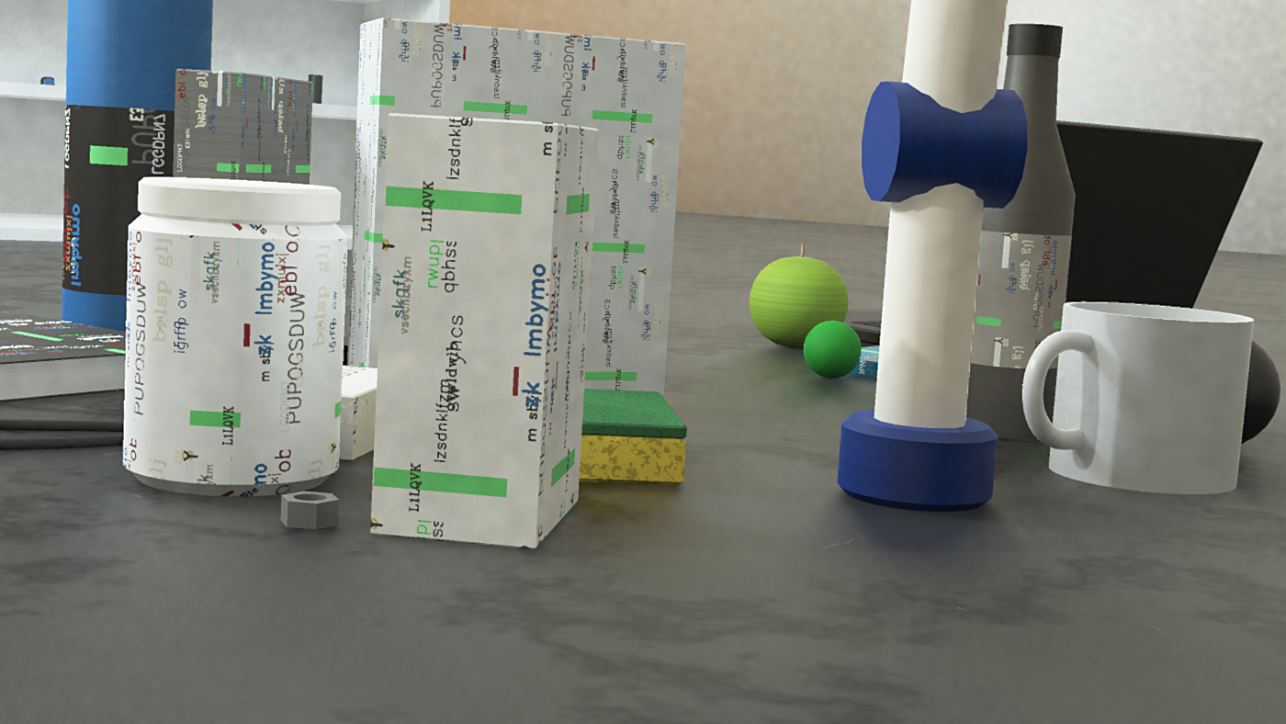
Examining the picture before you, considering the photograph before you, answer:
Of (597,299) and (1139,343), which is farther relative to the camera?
(597,299)

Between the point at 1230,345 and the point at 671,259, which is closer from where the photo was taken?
the point at 1230,345

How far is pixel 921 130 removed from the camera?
0.714 metres

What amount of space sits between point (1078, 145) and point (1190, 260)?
0.743ft

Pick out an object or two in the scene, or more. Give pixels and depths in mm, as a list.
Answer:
- box (482, 328): 612 mm
- mug (1144, 396): 806 mm

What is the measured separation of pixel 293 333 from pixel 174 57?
0.431 metres

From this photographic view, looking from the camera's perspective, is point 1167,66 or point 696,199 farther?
point 696,199

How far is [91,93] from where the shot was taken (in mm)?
1032

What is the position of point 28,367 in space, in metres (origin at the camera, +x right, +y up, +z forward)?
(-0.320, -0.003, 0.878)

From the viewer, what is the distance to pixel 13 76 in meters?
2.266

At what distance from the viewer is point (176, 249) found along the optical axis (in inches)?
26.00

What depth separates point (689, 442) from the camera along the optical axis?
34.31 inches

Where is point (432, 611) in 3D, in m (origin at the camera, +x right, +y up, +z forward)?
(-0.066, -0.078, 0.530)

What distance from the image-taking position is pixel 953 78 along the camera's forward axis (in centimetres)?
71.7

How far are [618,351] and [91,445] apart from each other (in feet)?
0.964

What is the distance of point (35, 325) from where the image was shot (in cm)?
102.2

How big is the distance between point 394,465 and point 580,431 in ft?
0.332

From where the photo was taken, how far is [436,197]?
23.95 inches
